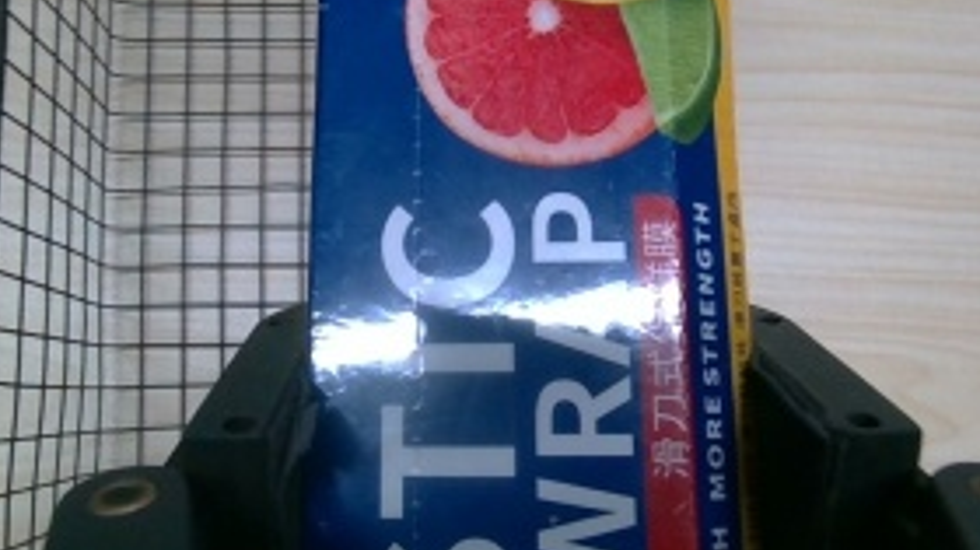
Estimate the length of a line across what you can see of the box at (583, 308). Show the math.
Real size ~ 4.8 cm
Endpoints: (313, 308), (743, 308)
Apparent size = 743 - 313 = 430 px
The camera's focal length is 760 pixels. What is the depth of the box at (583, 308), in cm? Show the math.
Depth = focal length * real size / apparent size = 760 * 4.8 / 430 = 8.5 cm
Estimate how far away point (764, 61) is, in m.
0.278
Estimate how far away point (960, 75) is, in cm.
28.4
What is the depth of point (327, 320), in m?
0.084
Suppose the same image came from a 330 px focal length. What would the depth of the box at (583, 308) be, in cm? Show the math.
Depth = focal length * real size / apparent size = 330 * 4.8 / 430 = 3.7 cm
